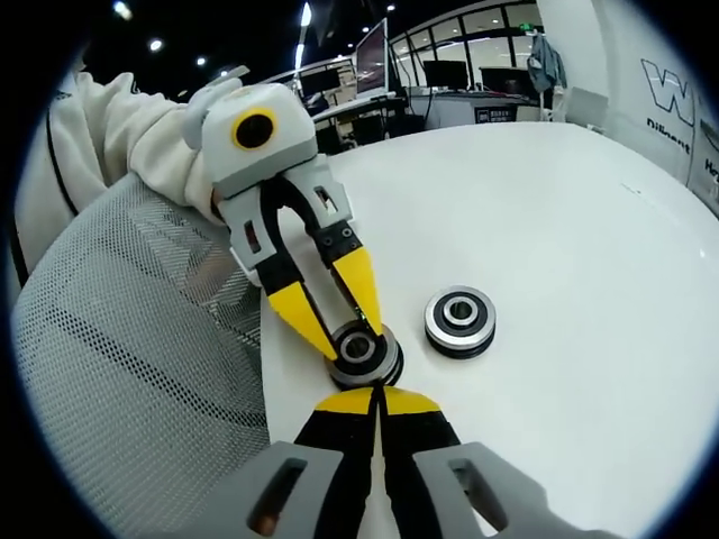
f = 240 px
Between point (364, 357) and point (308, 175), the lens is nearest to point (364, 357).
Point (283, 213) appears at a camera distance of 32.7 cm.
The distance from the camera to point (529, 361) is 11.1 cm.
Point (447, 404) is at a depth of 10.9 cm.
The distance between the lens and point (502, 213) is 21.4 cm.
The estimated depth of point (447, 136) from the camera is 46.7 cm.
